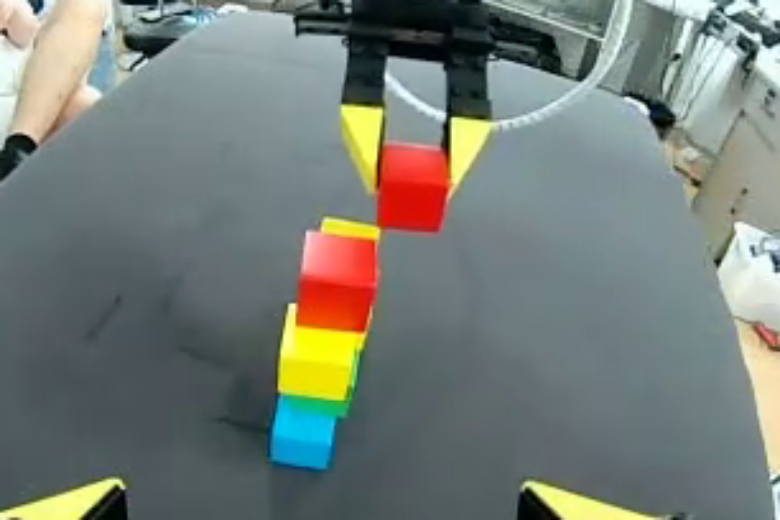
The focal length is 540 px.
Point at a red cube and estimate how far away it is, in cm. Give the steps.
Pixel: (337, 263)
Endpoints: (333, 327), (343, 238)
Size in the image = √((343 − 333)² + (327 − 238)²) = 90 px
True size ≈ 3.7 cm
Distance = focal length × true size ÷ size in the image = 540 × 3.7 ÷ 90 = 22.2 cm
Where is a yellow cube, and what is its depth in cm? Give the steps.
Pixel: (314, 358)
Endpoints: (281, 347), (352, 368)
Size in the image = √((352 − 281)² + (368 − 347)²) = 74 px
True size ≈ 3.1 cm
Distance = focal length × true size ÷ size in the image = 540 × 3.1 ÷ 74 = 22.6 cm
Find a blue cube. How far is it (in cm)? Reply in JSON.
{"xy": [304, 434], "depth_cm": 26.0}
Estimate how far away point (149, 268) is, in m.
0.370
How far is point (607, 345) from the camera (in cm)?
36.0
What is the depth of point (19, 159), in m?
0.866
